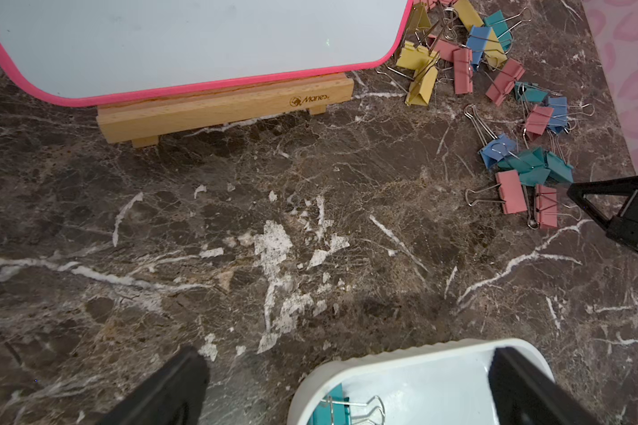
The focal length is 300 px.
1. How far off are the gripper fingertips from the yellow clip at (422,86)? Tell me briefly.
Looks like 12.3 inches.
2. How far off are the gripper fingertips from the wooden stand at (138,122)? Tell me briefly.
Looks like 7.8 inches.
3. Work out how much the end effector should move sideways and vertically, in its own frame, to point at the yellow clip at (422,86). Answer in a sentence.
The gripper should go 3.4 inches to the right and 1.2 inches up.
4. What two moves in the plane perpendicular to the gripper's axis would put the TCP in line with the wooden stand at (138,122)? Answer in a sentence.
Move the gripper 5.5 inches to the left and 1.4 inches up.
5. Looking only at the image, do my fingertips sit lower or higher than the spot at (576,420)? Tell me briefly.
In the image, the fingertips appear higher than the spot at (576,420).
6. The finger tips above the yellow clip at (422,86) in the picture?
No.
